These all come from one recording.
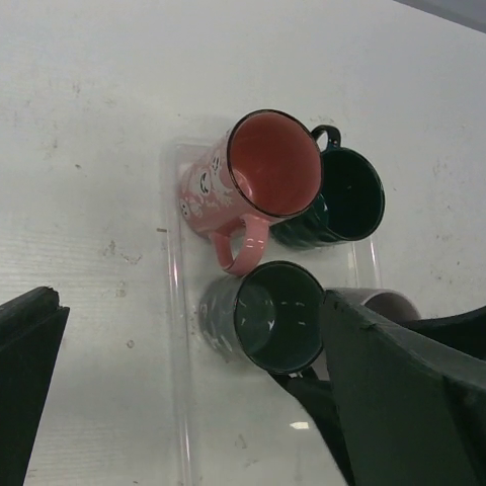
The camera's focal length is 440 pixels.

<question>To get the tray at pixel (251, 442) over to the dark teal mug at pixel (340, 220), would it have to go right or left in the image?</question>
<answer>Right</answer>
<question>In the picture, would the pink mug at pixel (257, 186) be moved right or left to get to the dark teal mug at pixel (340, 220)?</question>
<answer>Right</answer>
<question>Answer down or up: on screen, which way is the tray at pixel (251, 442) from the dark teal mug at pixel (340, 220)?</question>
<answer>Down</answer>
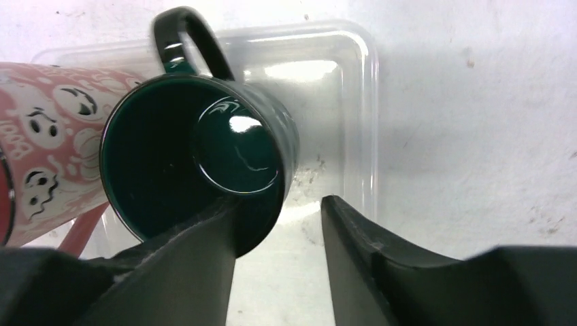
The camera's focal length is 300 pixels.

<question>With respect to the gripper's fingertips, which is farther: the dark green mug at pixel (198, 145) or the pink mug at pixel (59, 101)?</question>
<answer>The pink mug</answer>
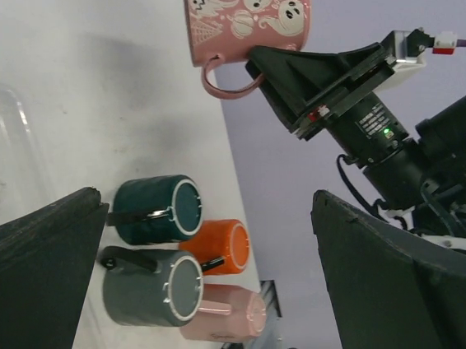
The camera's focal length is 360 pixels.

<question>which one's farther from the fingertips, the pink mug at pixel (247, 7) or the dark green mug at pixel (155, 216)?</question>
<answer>The dark green mug</answer>
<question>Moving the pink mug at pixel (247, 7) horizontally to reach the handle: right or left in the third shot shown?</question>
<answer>Left</answer>
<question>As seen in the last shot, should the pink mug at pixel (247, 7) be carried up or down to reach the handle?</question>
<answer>Down</answer>
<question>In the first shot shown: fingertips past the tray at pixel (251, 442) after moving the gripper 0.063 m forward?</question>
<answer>Yes</answer>
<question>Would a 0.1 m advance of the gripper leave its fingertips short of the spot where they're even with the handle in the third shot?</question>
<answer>No</answer>
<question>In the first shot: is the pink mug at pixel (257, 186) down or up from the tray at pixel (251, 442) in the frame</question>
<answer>Up</answer>
